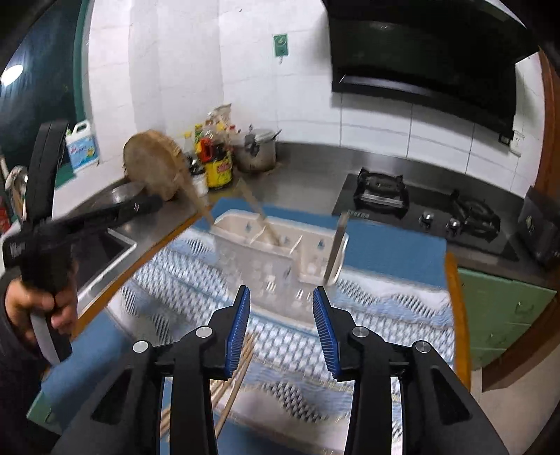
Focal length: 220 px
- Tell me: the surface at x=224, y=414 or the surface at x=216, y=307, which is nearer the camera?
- The surface at x=224, y=414
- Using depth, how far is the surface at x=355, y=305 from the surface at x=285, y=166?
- Roughly 84.8 centimeters
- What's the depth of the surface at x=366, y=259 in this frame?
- Roughly 43.8 centimeters
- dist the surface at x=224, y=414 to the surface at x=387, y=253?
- Roughly 44.0 centimeters
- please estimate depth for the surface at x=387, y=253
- Roughly 44.0 centimeters
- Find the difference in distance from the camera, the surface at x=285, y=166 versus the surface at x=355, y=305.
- Roughly 69.2 centimeters
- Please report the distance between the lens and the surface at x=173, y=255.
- Roughly 48.0 centimeters
